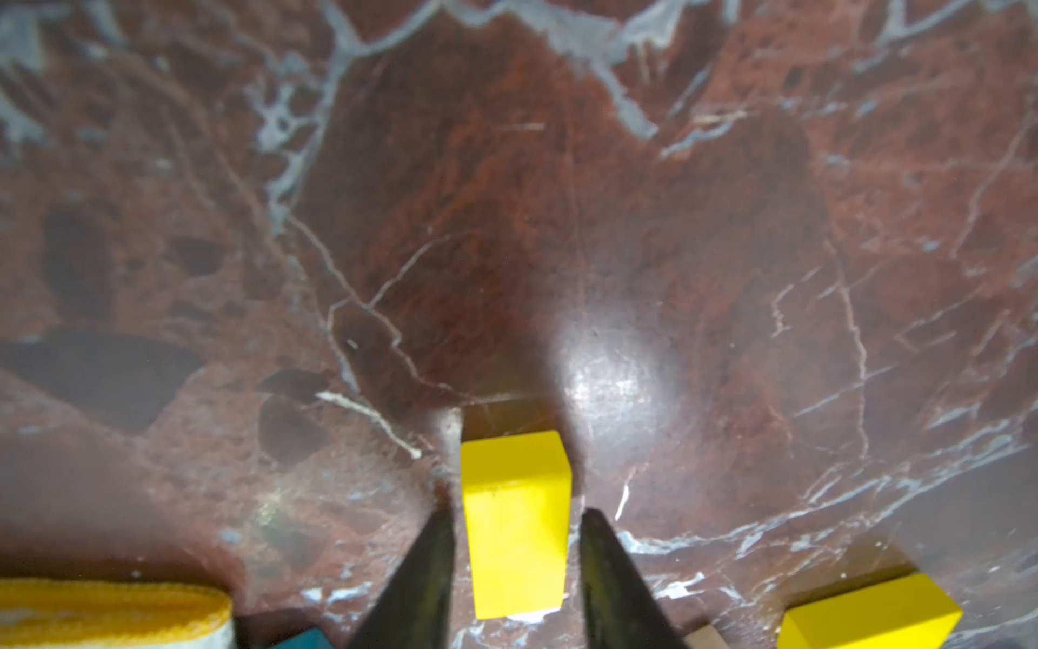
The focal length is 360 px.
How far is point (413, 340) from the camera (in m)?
0.074
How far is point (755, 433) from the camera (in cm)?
10.1
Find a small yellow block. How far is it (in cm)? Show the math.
Pixel: (517, 478)
Edges: (467, 530), (568, 519)
Apparent size = sqrt((568 - 467)^2 + (530 - 519)^2) = 102 px
True size ≈ 2.4 cm
Depth = focal length * true size / apparent size = 360 * 2.4 / 102 = 8.5 cm
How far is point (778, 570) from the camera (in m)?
0.136
